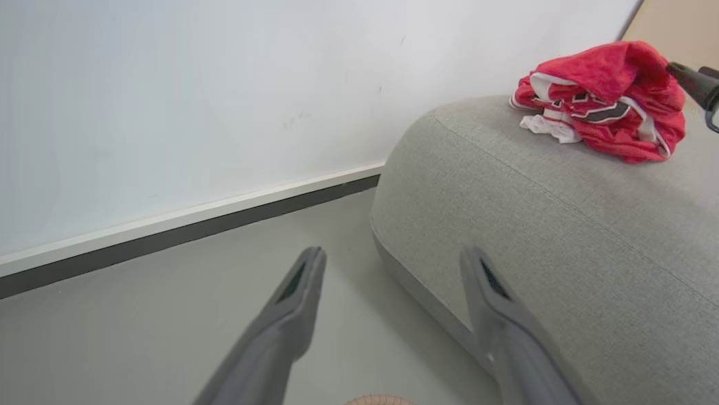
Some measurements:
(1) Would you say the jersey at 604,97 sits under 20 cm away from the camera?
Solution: nope
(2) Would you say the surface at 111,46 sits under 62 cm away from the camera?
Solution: yep
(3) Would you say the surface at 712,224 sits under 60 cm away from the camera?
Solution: yep
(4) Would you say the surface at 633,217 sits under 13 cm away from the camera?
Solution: nope
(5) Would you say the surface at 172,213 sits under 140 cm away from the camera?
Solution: yep
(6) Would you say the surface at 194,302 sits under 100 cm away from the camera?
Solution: yep
